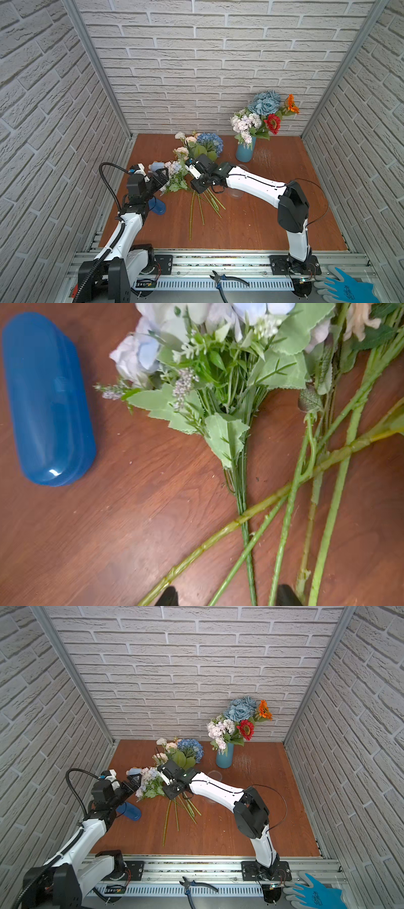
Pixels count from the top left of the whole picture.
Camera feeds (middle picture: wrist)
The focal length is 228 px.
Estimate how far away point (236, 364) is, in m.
0.158
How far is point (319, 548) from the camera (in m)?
0.199
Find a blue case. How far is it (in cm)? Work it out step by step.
Location: (47, 397)
Endpoints: (31, 312), (62, 485)
Apparent size = √((62 − 31)² + (485 − 312)²) = 176 px
Real size ≈ 16.0 cm
Depth = focal length × real size / apparent size = 228 × 16.0 / 176 = 20.7 cm
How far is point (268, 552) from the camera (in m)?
0.212
